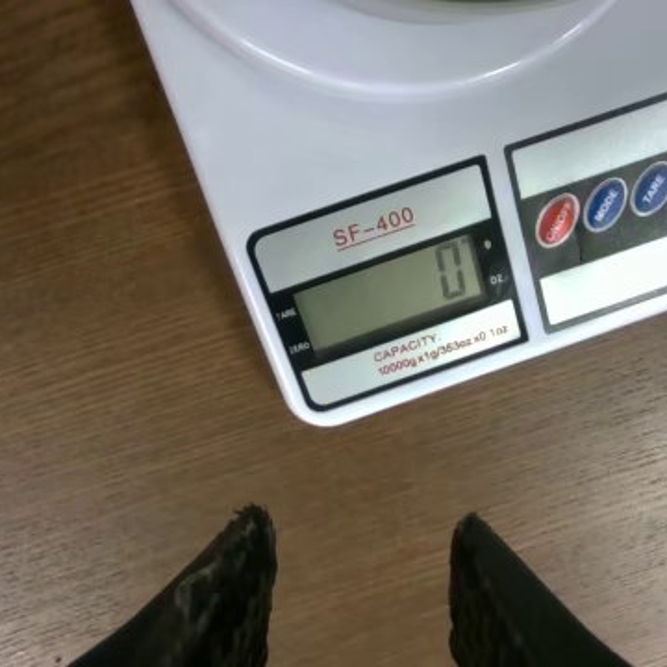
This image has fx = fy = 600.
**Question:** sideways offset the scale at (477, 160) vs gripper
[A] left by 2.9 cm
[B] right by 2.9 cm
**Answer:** [B]

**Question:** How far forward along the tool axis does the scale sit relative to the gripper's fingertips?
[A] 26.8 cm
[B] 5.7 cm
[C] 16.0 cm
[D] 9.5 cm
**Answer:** [D]

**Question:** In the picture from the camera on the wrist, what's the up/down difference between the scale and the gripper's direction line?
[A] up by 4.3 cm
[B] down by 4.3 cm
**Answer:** [A]

